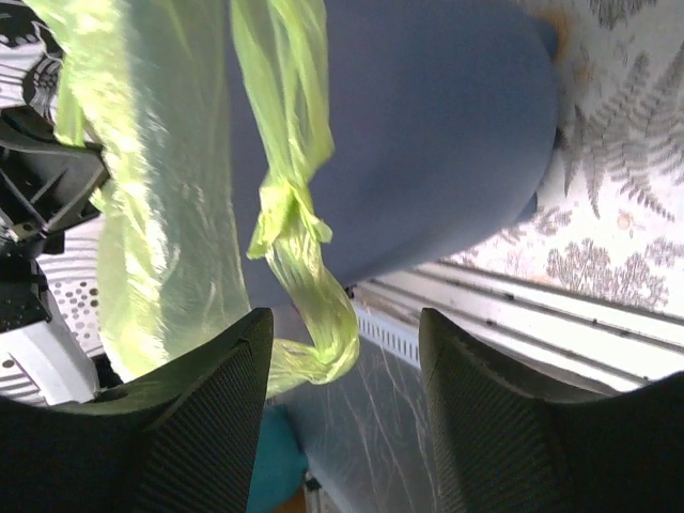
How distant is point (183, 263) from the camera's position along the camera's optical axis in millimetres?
147

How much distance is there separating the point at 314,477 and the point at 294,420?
0.120 metres

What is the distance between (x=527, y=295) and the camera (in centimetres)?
34.4

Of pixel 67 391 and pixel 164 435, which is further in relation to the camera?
pixel 67 391

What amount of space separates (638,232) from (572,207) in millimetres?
46

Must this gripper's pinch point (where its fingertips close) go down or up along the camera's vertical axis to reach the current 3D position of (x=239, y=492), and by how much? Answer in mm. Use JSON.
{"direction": "down", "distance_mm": 39}

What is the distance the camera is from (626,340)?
11.00 inches

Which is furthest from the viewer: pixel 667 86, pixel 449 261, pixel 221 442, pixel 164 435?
pixel 449 261

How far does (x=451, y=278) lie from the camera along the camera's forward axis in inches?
16.67

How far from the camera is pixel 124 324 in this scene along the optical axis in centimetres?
15.6

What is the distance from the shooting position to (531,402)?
0.205 feet

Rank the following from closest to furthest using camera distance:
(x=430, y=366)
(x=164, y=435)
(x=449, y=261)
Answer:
1. (x=164, y=435)
2. (x=430, y=366)
3. (x=449, y=261)

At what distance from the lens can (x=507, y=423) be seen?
0.066 m

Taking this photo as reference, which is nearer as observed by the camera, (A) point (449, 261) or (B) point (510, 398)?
(B) point (510, 398)

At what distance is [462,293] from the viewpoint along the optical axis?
410 millimetres

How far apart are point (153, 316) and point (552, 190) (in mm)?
283

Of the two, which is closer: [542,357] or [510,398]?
[510,398]

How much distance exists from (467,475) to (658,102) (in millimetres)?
260

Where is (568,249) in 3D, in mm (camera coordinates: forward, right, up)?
(304, 165, 10)

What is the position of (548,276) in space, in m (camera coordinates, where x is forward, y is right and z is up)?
(0.321, 0.160, -0.011)

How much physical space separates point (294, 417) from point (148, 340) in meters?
0.800

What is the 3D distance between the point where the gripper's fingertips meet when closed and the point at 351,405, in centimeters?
54.2

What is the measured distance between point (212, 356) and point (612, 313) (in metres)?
0.286

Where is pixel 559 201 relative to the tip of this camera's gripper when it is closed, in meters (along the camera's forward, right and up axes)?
(0.153, 0.158, 0.063)

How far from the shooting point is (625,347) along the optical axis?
0.281 meters

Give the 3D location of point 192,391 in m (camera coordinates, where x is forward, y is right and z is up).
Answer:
(0.075, -0.027, -0.023)

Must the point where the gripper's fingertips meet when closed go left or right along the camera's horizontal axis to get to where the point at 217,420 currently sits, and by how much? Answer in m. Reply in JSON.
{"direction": "left", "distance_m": 0.026}
